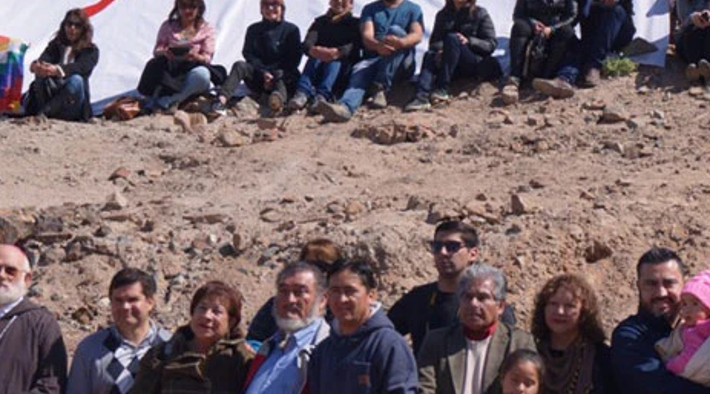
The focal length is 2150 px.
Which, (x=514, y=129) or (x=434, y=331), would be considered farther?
(x=514, y=129)

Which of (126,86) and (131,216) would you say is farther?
(126,86)

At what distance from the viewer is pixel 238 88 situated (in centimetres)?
1369

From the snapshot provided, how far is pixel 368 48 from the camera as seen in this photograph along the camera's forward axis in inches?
531

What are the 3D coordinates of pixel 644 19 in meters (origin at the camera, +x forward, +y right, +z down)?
(14.01, 1.87, -1.15)

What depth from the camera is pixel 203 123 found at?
1338cm

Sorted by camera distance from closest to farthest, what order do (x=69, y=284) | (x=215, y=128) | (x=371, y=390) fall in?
(x=371, y=390), (x=69, y=284), (x=215, y=128)

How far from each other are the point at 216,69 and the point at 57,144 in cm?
123

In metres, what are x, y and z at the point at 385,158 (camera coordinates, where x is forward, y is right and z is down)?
(12.67, 0.18, -0.23)

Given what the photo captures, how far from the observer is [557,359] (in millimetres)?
8131

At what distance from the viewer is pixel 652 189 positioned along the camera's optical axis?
1168 centimetres

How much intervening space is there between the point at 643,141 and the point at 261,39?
8.56ft

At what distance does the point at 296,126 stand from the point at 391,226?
2.21 metres

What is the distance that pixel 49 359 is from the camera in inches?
337

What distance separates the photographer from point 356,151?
12.8 metres

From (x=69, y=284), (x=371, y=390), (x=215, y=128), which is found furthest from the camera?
(x=215, y=128)

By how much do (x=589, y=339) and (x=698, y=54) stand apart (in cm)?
584

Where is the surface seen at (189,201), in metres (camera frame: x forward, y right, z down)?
(12.03, -0.93, 0.03)

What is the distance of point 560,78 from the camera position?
44.1 ft

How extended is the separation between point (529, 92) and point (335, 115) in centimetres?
126

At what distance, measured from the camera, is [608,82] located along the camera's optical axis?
44.7 feet

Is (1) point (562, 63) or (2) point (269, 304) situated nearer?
(2) point (269, 304)

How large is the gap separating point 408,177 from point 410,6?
5.77 feet
